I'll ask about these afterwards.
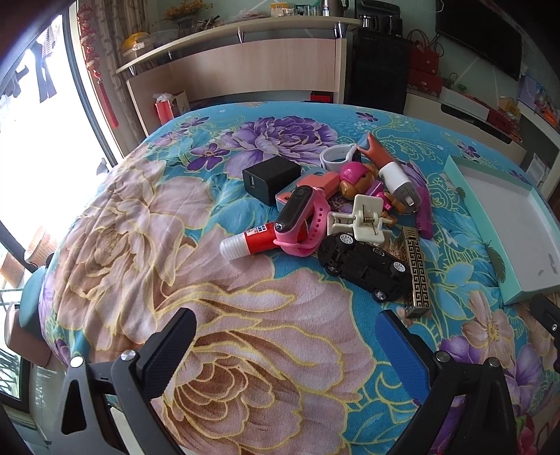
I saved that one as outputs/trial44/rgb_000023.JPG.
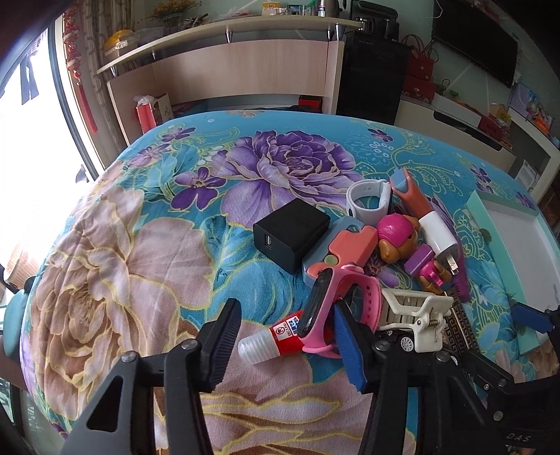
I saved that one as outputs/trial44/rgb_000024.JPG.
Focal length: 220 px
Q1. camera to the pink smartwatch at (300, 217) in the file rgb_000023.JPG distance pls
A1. It's roughly 15.1 centimetres from the lens.

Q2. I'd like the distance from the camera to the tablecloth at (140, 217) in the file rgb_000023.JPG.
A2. Close to 22.2 centimetres.

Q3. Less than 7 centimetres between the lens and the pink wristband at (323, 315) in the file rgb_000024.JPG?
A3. No

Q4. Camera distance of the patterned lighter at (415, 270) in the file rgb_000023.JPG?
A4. That's 14.7 centimetres.

